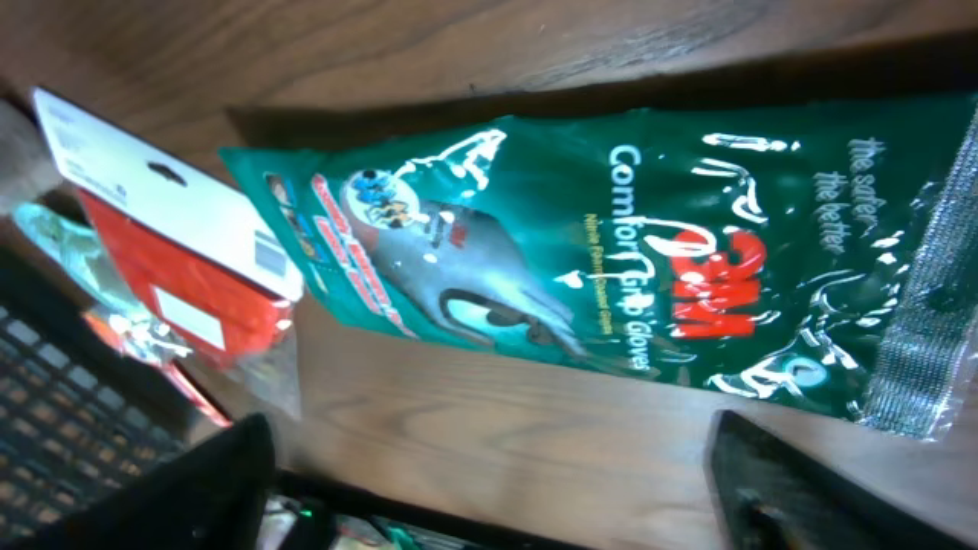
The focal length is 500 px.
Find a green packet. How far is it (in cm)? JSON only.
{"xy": [725, 251], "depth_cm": 16.7}
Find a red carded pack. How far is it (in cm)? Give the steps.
Position in the image: (208, 272)
Endpoints: (101, 120), (265, 349)
Size in pixels = √((265 - 101)² + (349 - 120)²) = 282 px
Physical size ≈ 18.3 cm
Distance = focal length × physical size / size in pixels = 500 × 18.3 / 282 = 32.4 cm
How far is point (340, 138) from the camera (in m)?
0.227
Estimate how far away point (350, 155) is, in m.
0.207
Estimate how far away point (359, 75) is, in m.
0.200
